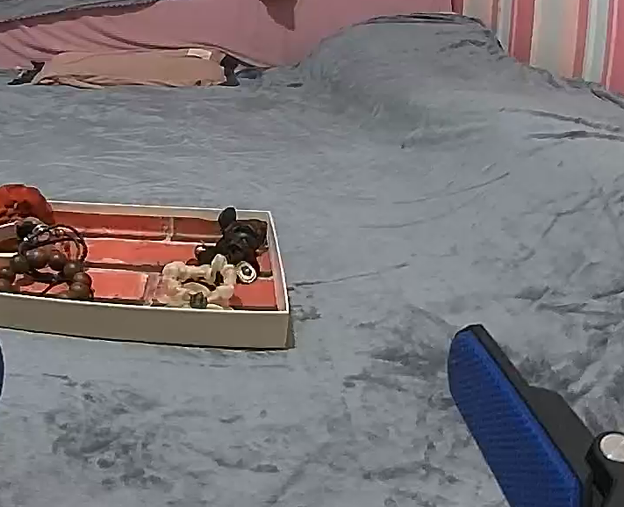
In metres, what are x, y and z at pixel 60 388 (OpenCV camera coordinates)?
(-0.173, 0.101, 0.349)

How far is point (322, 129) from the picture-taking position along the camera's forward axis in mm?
1208

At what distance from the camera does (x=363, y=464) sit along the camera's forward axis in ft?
1.088

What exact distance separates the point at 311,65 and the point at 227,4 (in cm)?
45.4

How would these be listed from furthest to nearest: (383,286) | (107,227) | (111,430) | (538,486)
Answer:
1. (107,227)
2. (383,286)
3. (111,430)
4. (538,486)

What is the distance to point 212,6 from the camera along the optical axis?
1.879m

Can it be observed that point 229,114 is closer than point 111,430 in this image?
No

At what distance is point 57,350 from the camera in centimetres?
38.9

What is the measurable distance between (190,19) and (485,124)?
1428 millimetres

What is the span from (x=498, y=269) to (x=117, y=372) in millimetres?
391

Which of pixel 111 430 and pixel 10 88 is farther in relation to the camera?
pixel 10 88

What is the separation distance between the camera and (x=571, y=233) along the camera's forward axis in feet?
1.852

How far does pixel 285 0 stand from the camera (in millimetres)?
1931

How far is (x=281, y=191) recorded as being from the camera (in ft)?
2.641

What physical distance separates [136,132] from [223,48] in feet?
3.335

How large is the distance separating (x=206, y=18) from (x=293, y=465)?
6.248 ft

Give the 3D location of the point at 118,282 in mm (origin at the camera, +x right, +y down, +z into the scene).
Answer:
(-186, 31, 502)

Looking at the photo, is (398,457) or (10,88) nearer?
(398,457)

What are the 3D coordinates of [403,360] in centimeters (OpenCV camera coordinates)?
(7.4, 8.6, 42.8)

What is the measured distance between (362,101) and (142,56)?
933 mm

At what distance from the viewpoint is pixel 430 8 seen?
6.703 feet

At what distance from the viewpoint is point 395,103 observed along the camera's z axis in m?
1.145

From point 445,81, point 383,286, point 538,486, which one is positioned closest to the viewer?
point 538,486
